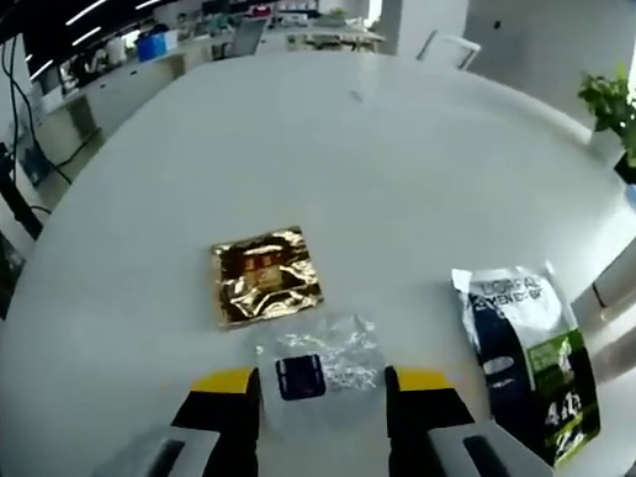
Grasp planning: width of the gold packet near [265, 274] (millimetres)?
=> 62 mm
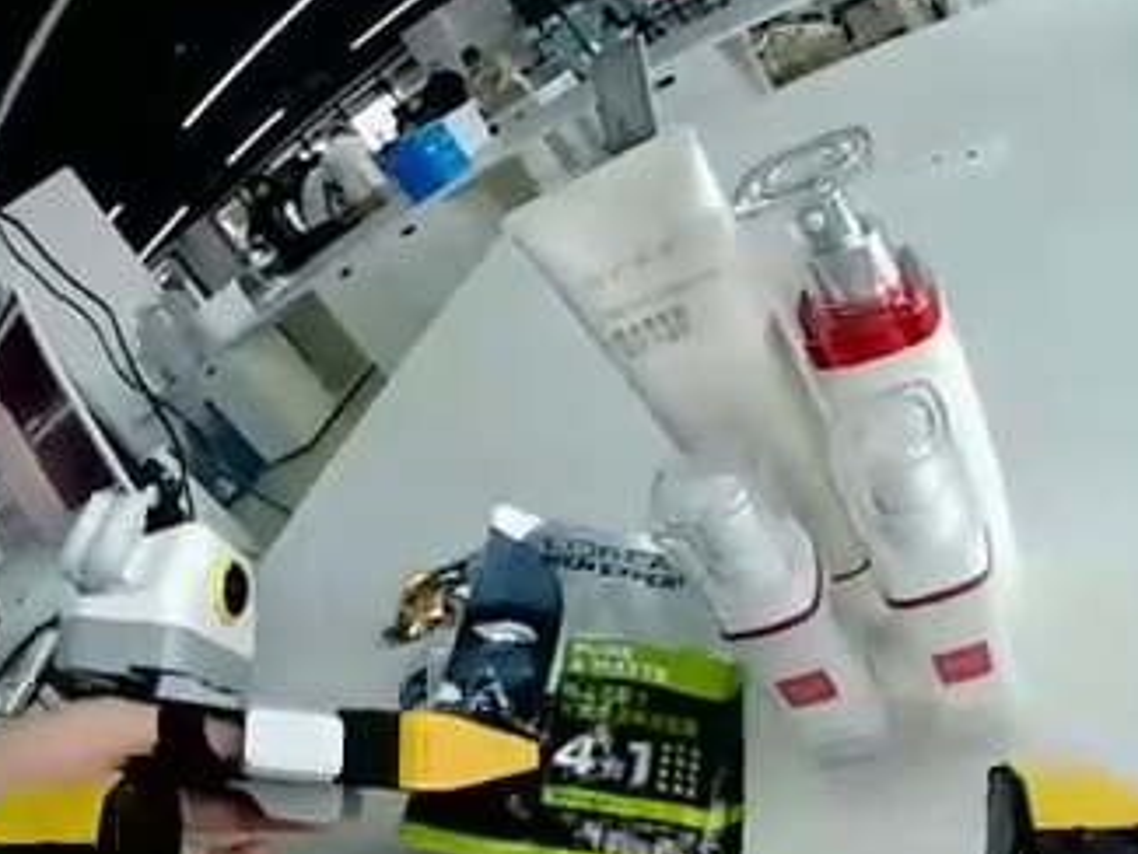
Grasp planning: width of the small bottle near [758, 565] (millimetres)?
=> 30 mm
